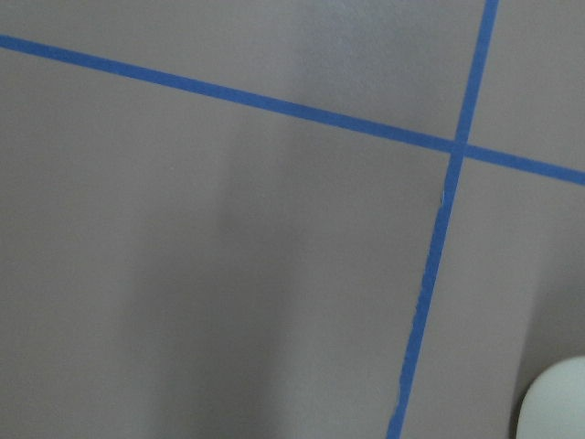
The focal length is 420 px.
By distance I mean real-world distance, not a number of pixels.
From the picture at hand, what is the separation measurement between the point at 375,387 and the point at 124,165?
25.4 cm

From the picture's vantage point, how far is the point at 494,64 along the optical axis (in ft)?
1.065

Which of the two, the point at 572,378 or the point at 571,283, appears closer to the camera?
the point at 572,378

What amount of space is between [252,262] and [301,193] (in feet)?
0.212

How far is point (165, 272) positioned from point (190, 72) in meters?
0.155

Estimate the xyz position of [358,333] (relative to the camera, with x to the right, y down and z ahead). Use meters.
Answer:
(0.049, 0.087, 0.319)

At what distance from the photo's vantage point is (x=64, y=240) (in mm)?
323

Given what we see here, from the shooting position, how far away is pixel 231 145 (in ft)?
1.065

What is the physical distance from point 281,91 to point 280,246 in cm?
11.9

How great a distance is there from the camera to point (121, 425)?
1.042ft

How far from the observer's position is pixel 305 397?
0.317 m

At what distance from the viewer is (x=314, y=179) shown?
323mm

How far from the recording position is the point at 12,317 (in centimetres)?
32.2

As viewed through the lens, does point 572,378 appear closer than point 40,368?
Yes

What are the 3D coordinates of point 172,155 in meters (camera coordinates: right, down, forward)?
(-0.093, -0.048, 0.325)

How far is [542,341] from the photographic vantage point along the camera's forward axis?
12.47 inches

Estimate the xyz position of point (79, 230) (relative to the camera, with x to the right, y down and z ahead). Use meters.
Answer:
(-0.164, 0.010, 0.323)

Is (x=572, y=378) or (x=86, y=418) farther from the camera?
(x=86, y=418)

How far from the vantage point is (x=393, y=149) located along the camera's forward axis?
0.323 m

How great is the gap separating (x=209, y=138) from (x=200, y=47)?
0.072 m

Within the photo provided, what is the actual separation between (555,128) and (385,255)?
0.163m
